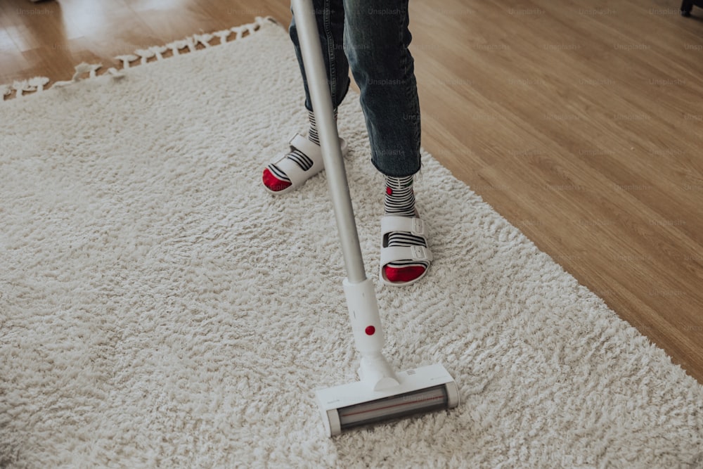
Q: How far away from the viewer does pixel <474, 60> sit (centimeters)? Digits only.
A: 271.2
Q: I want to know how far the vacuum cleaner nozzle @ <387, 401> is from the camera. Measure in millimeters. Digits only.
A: 1717
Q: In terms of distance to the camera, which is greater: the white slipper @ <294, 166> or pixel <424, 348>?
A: white slipper @ <294, 166>
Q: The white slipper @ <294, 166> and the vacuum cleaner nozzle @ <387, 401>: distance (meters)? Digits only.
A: 0.708
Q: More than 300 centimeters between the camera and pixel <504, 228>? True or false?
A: False.
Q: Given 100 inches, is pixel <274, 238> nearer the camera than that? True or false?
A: True.
